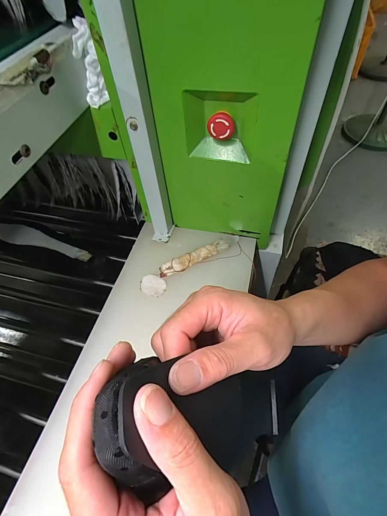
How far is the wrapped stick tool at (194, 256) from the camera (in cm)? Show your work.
Edge pixels: (159, 273), (228, 244)
Actual size across the line of sight ≈ 14.2 cm
Size in pixels = √((228 - 159)² + (273 - 244)²) = 75 px
Focal length ≈ 280 px
Distance from the camera = focal length · actual size / size in pixels = 280 · 14.2 / 75 = 53.0 cm
